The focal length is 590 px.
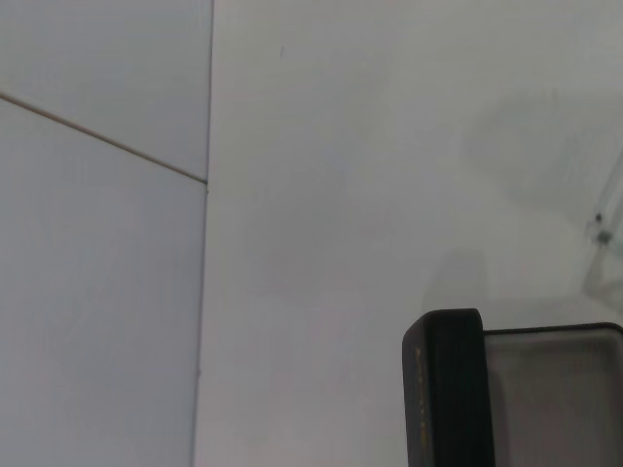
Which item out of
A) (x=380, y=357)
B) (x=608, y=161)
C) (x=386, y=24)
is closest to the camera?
(x=608, y=161)

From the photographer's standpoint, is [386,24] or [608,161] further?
[386,24]

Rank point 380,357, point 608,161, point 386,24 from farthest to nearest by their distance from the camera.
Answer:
1. point 386,24
2. point 380,357
3. point 608,161

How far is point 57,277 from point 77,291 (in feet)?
0.045

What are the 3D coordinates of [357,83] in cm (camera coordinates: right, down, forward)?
(3.3, -9.8, 37.8)

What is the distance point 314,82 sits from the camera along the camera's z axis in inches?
15.93

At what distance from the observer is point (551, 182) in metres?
0.279

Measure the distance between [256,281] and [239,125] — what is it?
128 mm

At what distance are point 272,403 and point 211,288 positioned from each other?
0.099 meters

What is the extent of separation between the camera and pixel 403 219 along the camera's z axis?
0.327 meters

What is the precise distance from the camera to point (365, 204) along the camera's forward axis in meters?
0.347

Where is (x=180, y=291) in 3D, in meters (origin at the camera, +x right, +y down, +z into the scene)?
(-0.084, 0.037, 0.399)

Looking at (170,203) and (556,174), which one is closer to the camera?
(556,174)

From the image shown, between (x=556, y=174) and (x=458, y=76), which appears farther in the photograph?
(x=458, y=76)

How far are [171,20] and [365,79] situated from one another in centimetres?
17.5

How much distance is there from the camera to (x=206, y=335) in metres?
0.405

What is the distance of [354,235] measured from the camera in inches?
13.63

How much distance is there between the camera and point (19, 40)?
35.4 cm

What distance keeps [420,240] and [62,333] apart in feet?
0.664

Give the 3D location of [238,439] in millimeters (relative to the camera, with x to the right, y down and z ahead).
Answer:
(-40, 123, 362)

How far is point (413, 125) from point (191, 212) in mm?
172

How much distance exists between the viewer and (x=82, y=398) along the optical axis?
331mm

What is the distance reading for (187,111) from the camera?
44.6 cm
